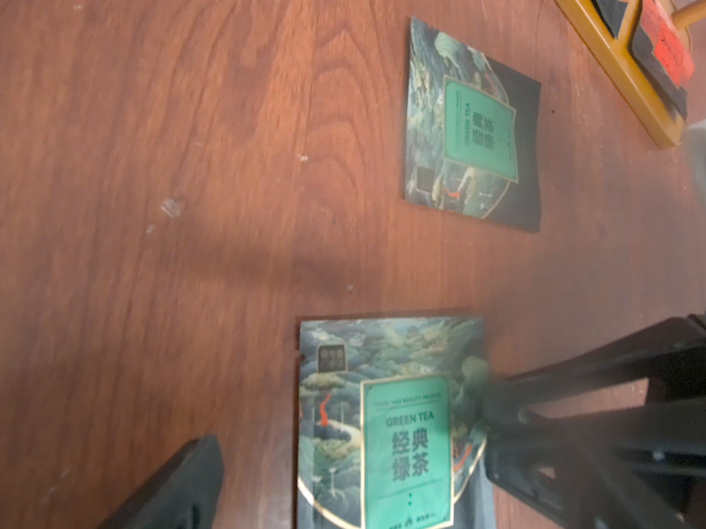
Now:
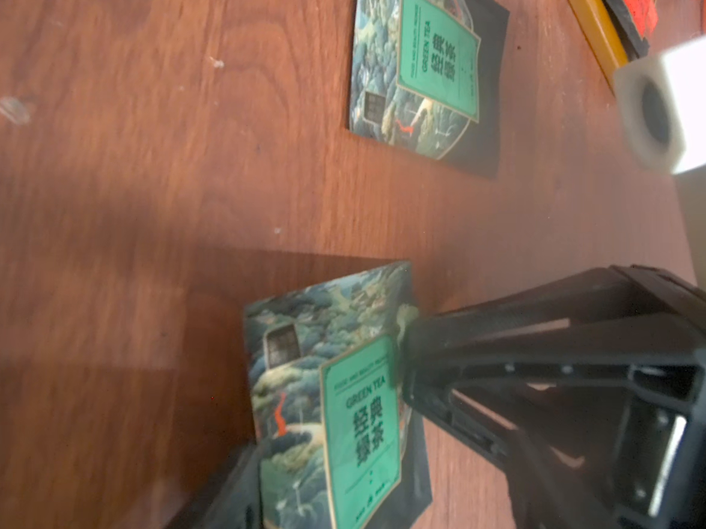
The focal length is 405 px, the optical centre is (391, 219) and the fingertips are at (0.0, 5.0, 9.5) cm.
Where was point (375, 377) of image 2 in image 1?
[421, 409]
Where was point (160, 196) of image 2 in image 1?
[264, 264]
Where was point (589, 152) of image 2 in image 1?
[632, 198]
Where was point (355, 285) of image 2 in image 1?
[411, 327]
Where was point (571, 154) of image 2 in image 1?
[614, 202]
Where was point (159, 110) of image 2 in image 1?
[263, 199]
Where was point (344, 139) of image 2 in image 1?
[401, 208]
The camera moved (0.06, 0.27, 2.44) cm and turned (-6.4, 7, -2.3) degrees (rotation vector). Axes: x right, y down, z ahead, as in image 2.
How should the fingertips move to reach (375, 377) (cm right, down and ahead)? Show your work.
Same point in image 1: (421, 409)
Lens distortion: small, but non-square pixels can throw off triangulation
Estimated depth ≈ 12.5 cm
Right of the camera ≈ -0.5 cm
Down from the camera ≈ 4.6 cm
From the fingertips = (right, down, depth) - fingertips = (-0.5, 4.6, 12.5) - (0.0, 5.0, 9.5) = (-0.5, -0.4, 3.0) cm
Would closing now pinch that exact spot? no
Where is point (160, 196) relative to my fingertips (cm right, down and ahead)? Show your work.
Same point in image 1: (264, 264)
Lens distortion: small
Corrected for the turn = (264, 264) rotated by (6.4, -7, 2.3) degrees = (207, 213)
Parallax in x = 207 - 160 = 47 px
Pixels from centre = 207 - 391 = -184 px
Depth = (focal length · move right - pixels from centre · move ahead) / parallax = (405 · 0.06 - (-184) · 2.44) / 47 = (24.3 - (-448.96)) / 47 = 473.26 / 47 = 10.1 cm
Right of the camera = (x - centre x) · depth / focal length = (160 - 391) · 10.1 / 405 = -5.8 cm
Down from the camera = (y - centre y) · depth / focal length = (196 - 219) · 10.1 / 405 = -0.6 cm
From the fingertips = (right, down, depth) - fingertips = (-5.8, -0.6, 10.1) - (0.0, 5.0, 9.5) = (-5.8, -5.6, 0.6) cm
Would closing now pinch that exact spot? no
